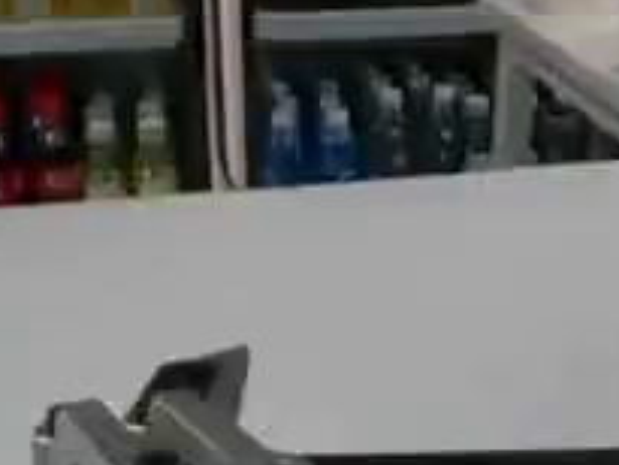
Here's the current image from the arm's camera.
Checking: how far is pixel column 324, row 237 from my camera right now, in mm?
620 millimeters
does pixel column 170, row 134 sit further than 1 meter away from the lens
Yes
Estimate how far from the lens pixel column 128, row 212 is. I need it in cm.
65.4 centimeters
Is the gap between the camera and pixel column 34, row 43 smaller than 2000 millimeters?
Yes
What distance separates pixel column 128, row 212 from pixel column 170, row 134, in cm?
81.4 centimeters
